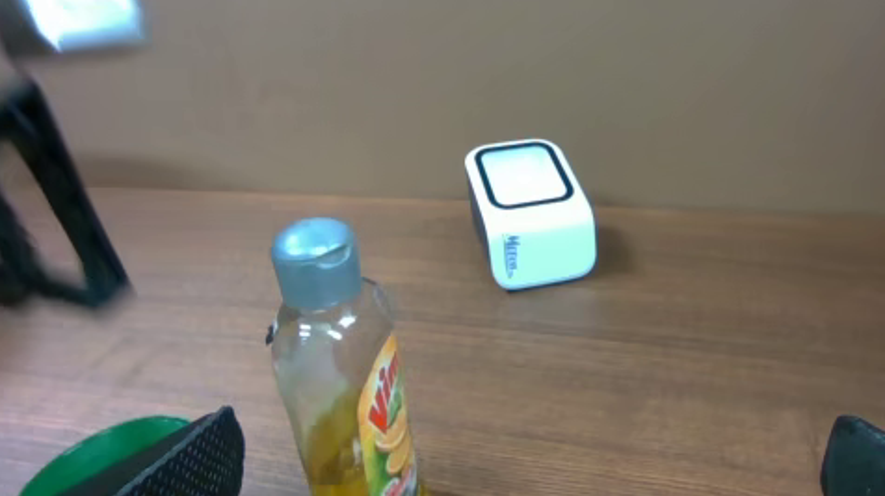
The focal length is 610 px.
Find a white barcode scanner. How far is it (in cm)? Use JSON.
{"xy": [532, 212], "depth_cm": 48.3}
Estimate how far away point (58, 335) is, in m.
0.466
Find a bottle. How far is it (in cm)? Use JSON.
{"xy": [335, 348], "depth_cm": 22.6}
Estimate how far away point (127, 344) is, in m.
0.451
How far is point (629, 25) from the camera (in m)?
0.548
